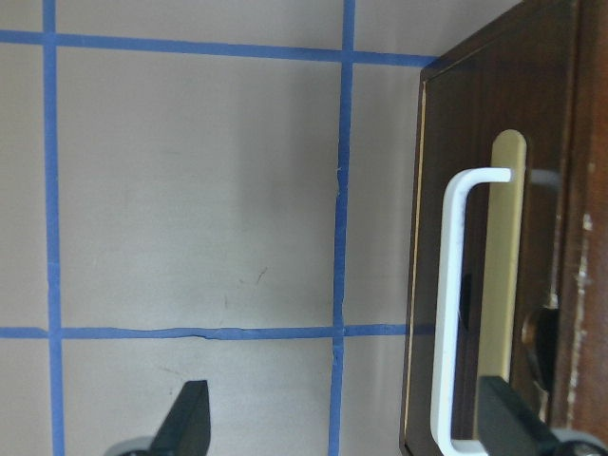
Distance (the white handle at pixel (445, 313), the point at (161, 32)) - 31 cm.
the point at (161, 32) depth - 36 cm.
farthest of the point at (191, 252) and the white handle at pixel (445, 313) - The point at (191, 252).
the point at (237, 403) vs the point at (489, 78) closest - The point at (489, 78).
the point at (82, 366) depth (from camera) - 40 cm.
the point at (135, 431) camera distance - 41 cm.
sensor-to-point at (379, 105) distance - 39 cm.
